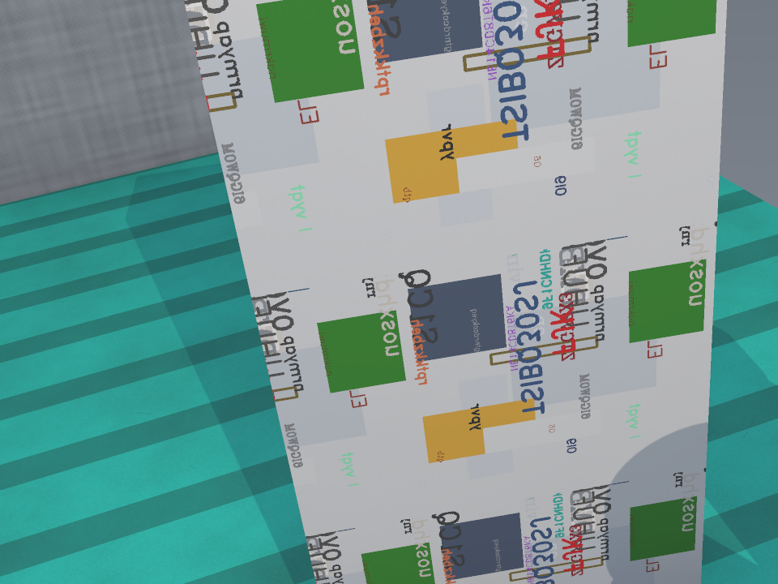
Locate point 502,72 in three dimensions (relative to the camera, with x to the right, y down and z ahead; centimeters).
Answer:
(2.0, -3.9, 17.7)

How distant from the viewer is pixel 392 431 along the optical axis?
8.41 inches

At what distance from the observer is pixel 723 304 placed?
0.371 m

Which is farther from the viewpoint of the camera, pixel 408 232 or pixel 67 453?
pixel 67 453

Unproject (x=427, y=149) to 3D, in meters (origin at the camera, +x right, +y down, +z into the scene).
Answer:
(0.007, -0.026, 0.183)

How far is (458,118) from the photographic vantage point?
180 millimetres

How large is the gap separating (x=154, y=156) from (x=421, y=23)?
41.0 centimetres

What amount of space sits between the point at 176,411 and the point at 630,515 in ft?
0.592

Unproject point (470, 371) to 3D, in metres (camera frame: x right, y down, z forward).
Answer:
(0.017, 0.017, 0.208)

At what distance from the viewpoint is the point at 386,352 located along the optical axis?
204 mm

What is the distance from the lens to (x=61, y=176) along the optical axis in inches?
21.48

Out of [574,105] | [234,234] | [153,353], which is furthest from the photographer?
[234,234]

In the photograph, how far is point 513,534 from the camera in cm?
23.2

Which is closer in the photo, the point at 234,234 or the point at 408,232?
the point at 408,232

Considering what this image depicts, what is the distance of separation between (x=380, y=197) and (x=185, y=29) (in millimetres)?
381

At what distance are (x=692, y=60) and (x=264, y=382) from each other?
0.732ft

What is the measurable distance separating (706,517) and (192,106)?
1.225ft

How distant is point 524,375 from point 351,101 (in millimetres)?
70

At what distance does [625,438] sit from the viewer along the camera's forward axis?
0.727 ft

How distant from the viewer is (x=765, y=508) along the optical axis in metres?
0.281

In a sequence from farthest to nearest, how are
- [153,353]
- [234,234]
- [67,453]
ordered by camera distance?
[234,234], [153,353], [67,453]

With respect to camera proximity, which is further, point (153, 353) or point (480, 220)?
point (153, 353)

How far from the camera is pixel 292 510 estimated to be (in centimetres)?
30.4
